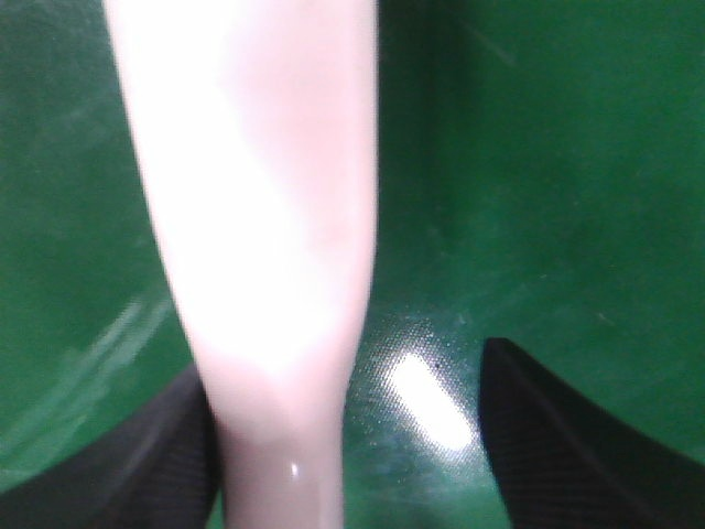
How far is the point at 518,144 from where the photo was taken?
14.8 cm

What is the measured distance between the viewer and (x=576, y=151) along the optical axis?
0.487 ft

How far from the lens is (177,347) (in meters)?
0.172

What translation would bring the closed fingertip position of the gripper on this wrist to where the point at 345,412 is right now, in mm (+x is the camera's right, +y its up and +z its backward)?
(-3, -27, -64)

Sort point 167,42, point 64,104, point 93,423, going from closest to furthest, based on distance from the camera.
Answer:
point 167,42
point 64,104
point 93,423

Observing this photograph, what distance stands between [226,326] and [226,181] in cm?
2.5

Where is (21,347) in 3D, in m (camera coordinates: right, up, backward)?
(-0.103, -0.032, -0.172)

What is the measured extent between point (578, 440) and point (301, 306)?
48 millimetres

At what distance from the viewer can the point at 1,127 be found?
0.145m

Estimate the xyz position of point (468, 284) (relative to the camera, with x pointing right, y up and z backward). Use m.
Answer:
(0.035, -0.012, -0.164)

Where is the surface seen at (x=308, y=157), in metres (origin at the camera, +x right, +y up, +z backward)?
(-0.007, 0.014, -0.087)

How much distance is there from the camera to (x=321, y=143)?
0.088 metres

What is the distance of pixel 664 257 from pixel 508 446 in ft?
0.308

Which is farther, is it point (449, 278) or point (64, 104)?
point (449, 278)

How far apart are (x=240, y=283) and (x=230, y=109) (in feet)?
0.097

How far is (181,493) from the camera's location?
0.265 feet

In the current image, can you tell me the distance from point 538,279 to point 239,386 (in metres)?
0.100

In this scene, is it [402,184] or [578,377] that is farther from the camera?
[578,377]

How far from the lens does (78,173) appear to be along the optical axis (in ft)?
0.491

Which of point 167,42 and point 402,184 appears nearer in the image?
point 167,42

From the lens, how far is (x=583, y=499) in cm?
7.0

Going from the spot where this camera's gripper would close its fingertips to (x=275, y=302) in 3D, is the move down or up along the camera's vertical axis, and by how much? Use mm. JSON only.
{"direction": "up", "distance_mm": 20}

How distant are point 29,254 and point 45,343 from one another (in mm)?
31

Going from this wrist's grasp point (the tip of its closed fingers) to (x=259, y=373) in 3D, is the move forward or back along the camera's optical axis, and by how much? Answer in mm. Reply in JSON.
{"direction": "back", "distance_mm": 23}

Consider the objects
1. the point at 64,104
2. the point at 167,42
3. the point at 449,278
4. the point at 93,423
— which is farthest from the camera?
the point at 93,423

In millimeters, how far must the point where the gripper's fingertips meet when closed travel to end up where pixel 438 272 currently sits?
54

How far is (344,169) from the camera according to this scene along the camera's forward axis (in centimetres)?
9.2
